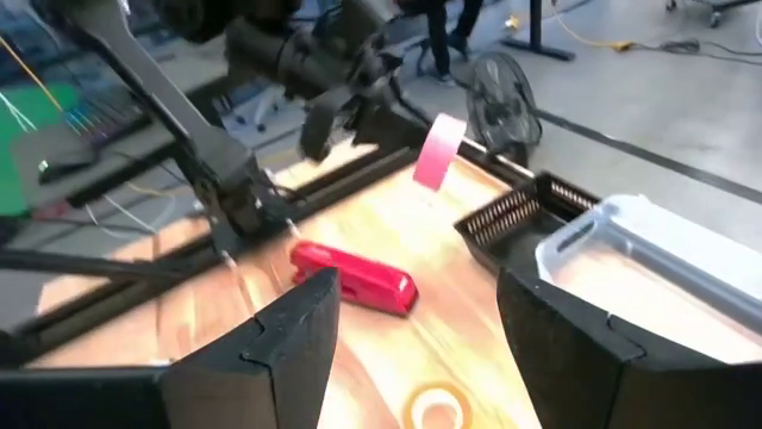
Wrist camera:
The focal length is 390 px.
The physical width of the pink tape roll at (445, 136) comes out to 2.5 cm.
The true length of the pink tape roll at (445, 136), not its pixel size, is 5.9 cm.
In camera coordinates, the pink tape roll at (445, 136) has a depth of 29.9 cm.
